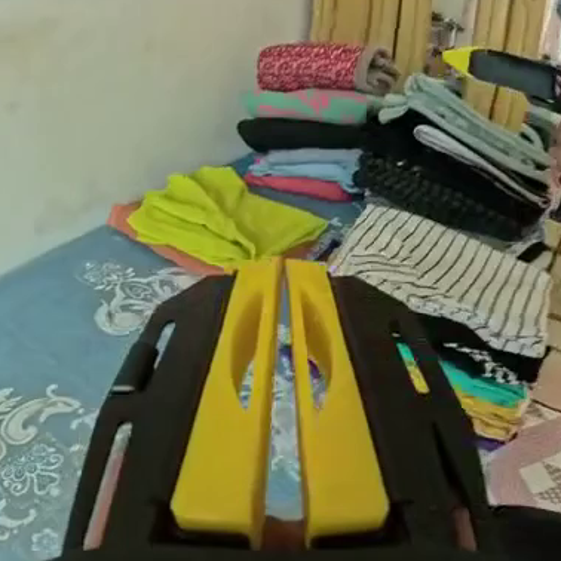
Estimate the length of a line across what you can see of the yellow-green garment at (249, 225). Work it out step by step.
Real span ≈ 39.5 cm
Endpoints: (150, 193), (304, 244)
Span in the image = √((304 - 150)² + (244 - 193)²) = 162 px
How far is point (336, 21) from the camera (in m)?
1.435
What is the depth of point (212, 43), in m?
1.184
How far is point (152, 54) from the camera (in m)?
1.019
